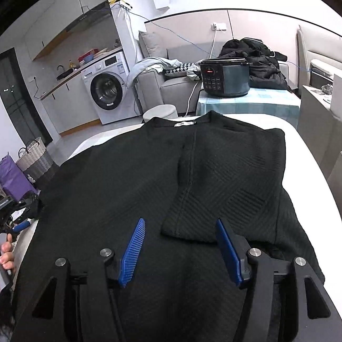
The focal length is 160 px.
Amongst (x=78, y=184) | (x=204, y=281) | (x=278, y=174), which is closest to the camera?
(x=204, y=281)

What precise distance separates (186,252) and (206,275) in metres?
0.039

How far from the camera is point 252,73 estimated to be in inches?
36.89

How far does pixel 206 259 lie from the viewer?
170mm

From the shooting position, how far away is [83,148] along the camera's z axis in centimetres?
52.0

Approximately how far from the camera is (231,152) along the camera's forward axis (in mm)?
268

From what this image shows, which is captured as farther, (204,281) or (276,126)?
(276,126)

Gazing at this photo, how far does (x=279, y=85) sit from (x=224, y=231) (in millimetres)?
1285

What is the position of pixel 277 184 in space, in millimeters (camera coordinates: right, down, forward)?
(153, 17, 196)

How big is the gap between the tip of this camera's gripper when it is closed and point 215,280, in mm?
92

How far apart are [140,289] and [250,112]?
0.906 meters

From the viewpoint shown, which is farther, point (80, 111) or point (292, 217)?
point (80, 111)

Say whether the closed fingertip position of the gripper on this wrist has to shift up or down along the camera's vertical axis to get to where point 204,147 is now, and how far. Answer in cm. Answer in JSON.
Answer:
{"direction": "up", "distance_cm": 8.9}

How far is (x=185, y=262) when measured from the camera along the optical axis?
173 mm

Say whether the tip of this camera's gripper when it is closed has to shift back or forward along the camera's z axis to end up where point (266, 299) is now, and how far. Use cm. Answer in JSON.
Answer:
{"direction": "back", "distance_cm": 8.7}

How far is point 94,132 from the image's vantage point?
2190mm

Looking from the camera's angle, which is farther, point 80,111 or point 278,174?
point 80,111

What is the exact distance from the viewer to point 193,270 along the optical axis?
0.163 meters

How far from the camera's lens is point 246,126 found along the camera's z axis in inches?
12.66

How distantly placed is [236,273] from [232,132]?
295 millimetres

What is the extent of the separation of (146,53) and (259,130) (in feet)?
6.790

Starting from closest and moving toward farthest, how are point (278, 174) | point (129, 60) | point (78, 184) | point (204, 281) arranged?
point (204, 281)
point (278, 174)
point (78, 184)
point (129, 60)

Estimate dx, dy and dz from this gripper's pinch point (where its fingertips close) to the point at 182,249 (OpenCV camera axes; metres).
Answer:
(0.007, 0.053, 0.059)

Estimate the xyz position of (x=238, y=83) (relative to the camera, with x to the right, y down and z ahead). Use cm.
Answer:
(38.3, -51.4, 78.2)

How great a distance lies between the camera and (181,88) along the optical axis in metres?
1.526

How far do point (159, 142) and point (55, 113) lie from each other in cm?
319.6

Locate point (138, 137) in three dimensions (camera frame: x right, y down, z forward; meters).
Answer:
(-0.086, -0.091, 0.421)
